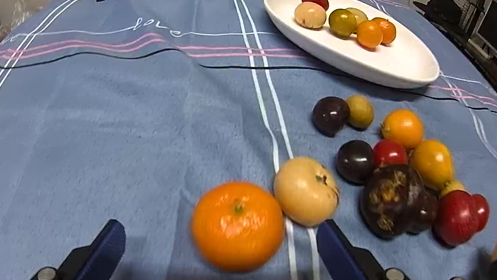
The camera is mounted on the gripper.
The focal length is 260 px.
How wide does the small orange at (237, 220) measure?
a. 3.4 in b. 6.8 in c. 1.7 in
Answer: c. 1.7 in
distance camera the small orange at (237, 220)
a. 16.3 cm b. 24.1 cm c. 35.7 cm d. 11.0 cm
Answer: d. 11.0 cm
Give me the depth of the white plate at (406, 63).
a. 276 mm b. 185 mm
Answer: a. 276 mm
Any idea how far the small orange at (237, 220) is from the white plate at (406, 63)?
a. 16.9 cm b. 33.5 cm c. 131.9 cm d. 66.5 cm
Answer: b. 33.5 cm
